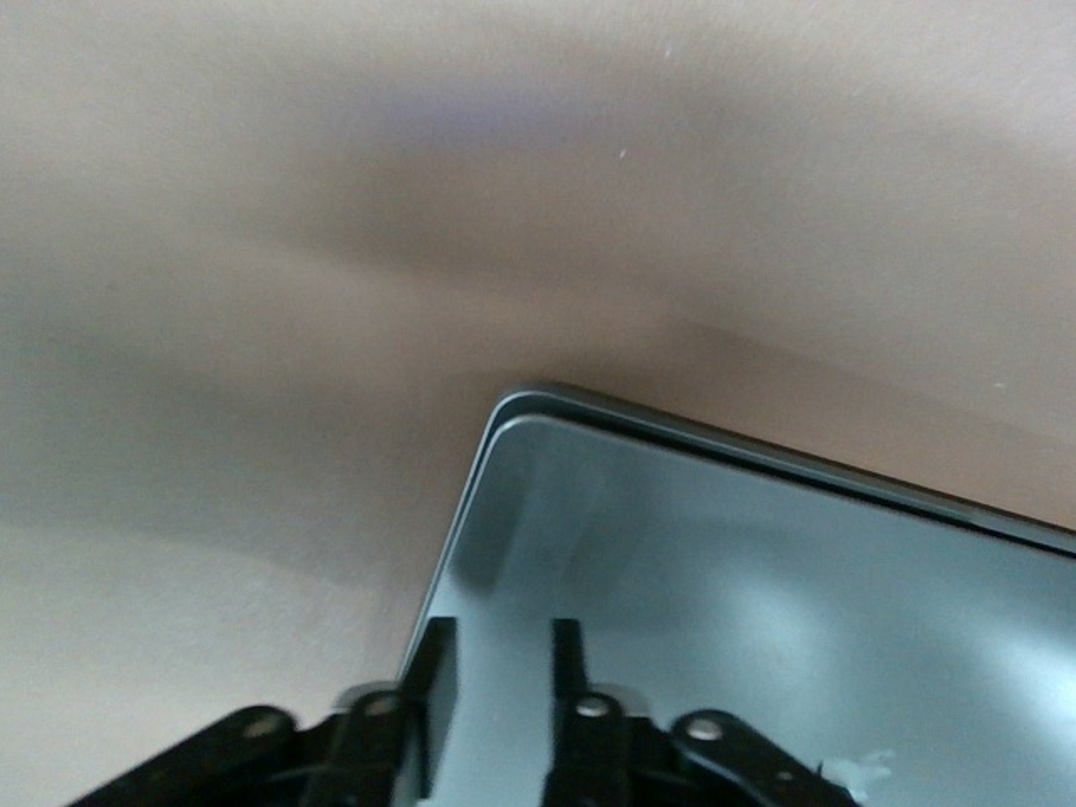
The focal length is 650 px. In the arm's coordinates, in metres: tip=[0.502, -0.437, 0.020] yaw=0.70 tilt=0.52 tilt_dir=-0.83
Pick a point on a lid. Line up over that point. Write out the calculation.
Lid: at (755, 590)
Where the gripper would land: (503, 596)
Offset right in the image ≈ 0.070 m
Offset up in the image ≈ -0.002 m
Image right, in the arm's axes = (cos(yaw), sin(yaw)) = (cos(0.70), sin(0.70)) = (0.765, 0.644)
Image up, in the arm's axes = (-sin(yaw), cos(yaw)) = (-0.644, 0.765)
Move = offset right * image right + offset up * image up = 0.070 * (0.765, 0.644) + (-0.002) * (-0.644, 0.765) = (0.055, 0.044) m
Target = tip + move = (0.502, -0.437) + (0.055, 0.044) = (0.557, -0.393) m
Distance to move = sqrt(0.055^2 + 0.044^2) = 0.070 m
Lined up before moving (within 0.02 m)? 0.070 >= 0.02, so no
